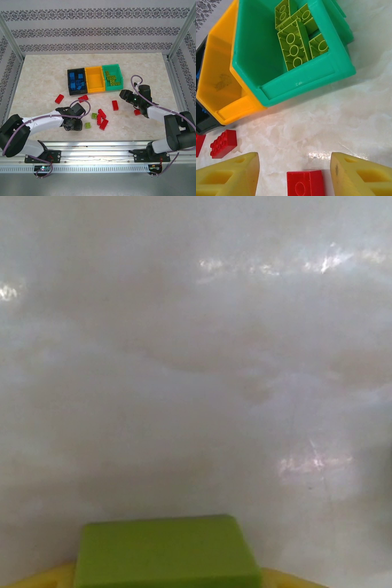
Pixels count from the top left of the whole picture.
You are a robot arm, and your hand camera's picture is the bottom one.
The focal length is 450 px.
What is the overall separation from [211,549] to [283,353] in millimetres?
38

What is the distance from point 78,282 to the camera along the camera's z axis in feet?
0.251

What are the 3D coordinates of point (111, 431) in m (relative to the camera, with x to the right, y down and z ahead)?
(-0.016, 0.007, 0.084)

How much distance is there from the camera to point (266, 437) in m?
0.090

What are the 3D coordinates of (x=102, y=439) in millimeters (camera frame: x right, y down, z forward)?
(-18, 9, 84)

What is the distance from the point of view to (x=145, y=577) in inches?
2.84

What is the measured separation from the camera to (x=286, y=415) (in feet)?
0.293

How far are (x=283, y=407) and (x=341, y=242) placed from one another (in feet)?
0.102

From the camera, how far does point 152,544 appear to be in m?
0.081

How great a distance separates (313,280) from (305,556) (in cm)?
5.8

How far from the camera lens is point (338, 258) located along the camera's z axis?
0.084 meters

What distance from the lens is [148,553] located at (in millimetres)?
78

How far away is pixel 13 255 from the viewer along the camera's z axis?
74 millimetres

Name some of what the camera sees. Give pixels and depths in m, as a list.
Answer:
- lime brick (161, 560): 0.076 m
